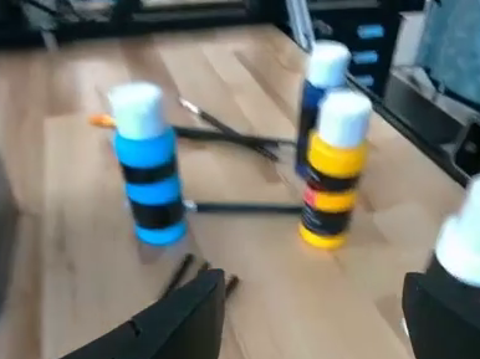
Moving the white cap at (x=134, y=98) the least distance sideways to touch a side border, which border, left or right, would it touch?
left
If only the gripper can be moved, which way, right or left, should it go in the camera image to line up with the small blue bottle at (x=143, y=136)?
left
To bring the white cap at (x=134, y=98) to the middle of the view, should the image content be dragged left or right?
right
